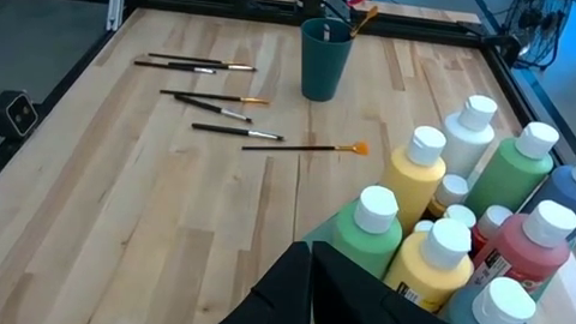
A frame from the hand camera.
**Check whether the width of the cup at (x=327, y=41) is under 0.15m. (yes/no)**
yes

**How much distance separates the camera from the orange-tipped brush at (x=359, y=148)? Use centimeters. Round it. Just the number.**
56

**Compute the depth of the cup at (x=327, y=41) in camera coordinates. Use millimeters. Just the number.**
592

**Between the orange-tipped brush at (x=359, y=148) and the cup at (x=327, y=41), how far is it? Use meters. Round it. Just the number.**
0.18

